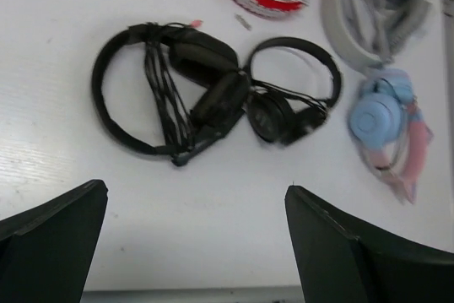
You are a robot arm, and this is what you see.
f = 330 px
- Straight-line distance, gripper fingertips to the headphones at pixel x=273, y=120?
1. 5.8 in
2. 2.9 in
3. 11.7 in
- 3. 11.7 in
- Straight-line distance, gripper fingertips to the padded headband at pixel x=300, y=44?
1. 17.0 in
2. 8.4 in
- 1. 17.0 in
